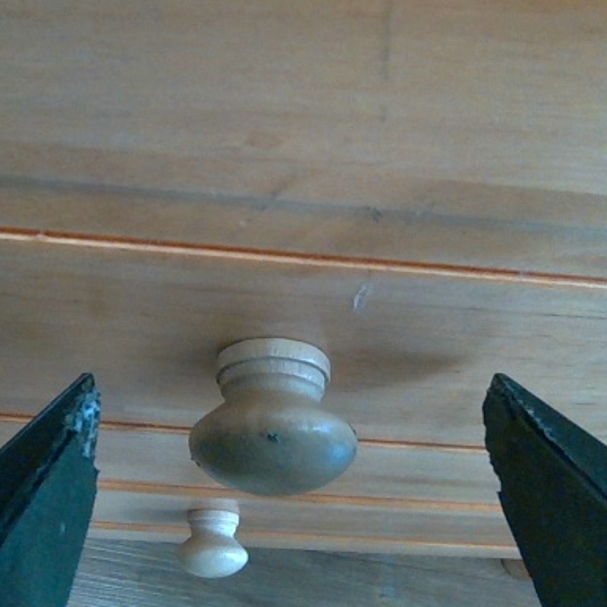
(1) Report the round pale knob at (209,555)'s offset above or below the gripper's aim line in the gripper frame. In centimetres, please. No need to be exact.
Solution: 13 down
(2) Tell me how much farther the gripper must advance to line up with the round pale knob at (209,555). In centimetres, please. No need to be exact.
Solution: 6
(3) The round pale knob at (209,555), relative to the gripper: left side or right side?
Solution: left
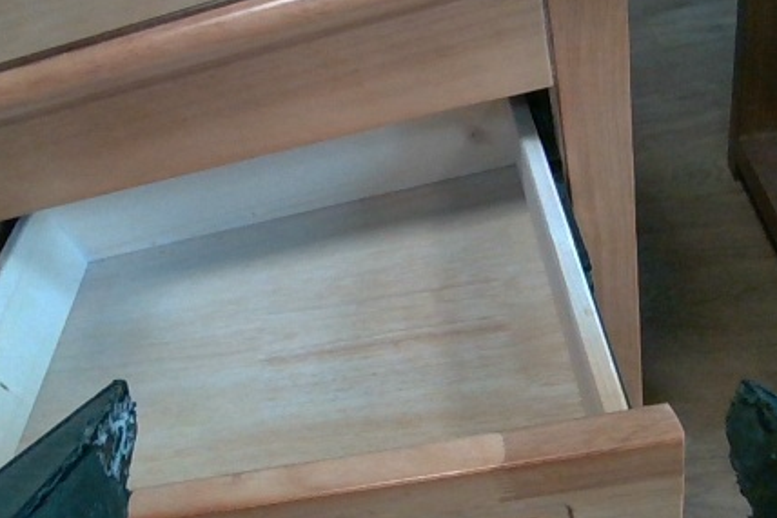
(4) Report the drawer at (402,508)'s offset above or below the gripper's aim line in the gripper frame. In centimetres, please. No need to be exact.
Solution: 14 down
(5) Tell me how much farther the gripper must advance to line up with the drawer. In centimetres, please. No need to be exact.
Solution: 10
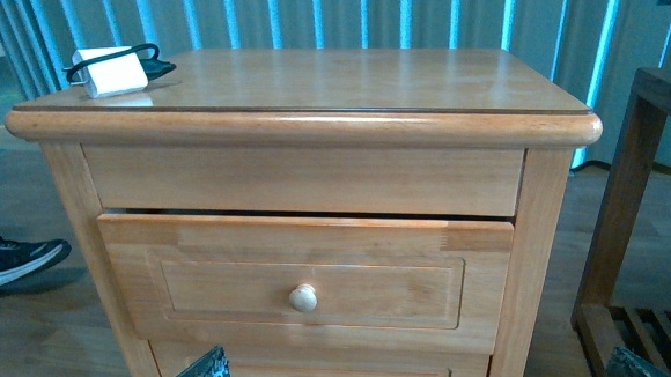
(6) Tell me how much farther the gripper must advance to line up with the round pale knob at (302,300). In centimetres, please. No need to be exact.
Solution: 29
